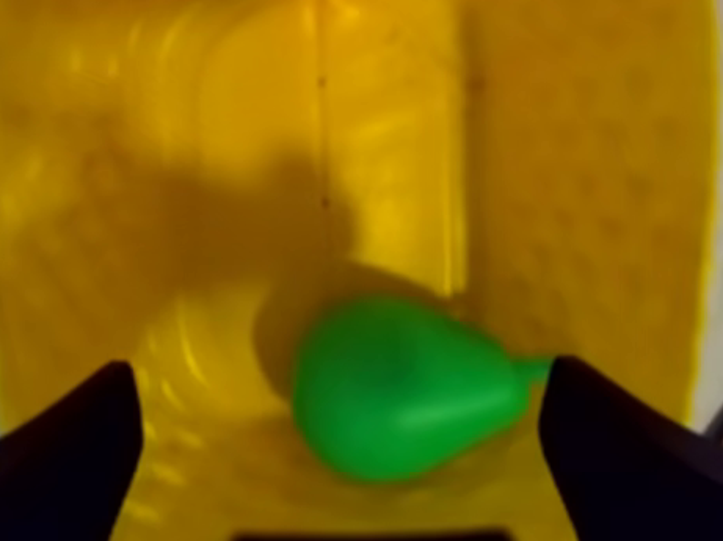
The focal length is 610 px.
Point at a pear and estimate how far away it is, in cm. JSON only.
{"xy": [396, 386], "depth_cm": 19.1}
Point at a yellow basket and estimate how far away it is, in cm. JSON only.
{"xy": [592, 206], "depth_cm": 18.6}
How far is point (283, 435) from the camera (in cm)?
24.5
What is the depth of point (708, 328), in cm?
26.8
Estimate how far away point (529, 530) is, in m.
0.18
